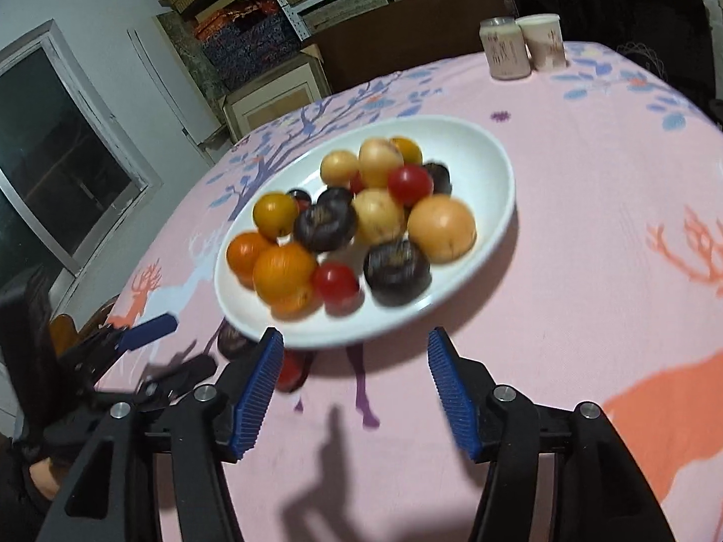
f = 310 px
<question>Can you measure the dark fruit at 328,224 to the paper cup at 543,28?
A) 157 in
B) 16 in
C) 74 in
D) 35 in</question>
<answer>B) 16 in</answer>
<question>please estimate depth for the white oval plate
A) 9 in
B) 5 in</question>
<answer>A) 9 in</answer>
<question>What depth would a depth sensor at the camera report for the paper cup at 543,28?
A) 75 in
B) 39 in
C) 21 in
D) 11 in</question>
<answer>D) 11 in</answer>
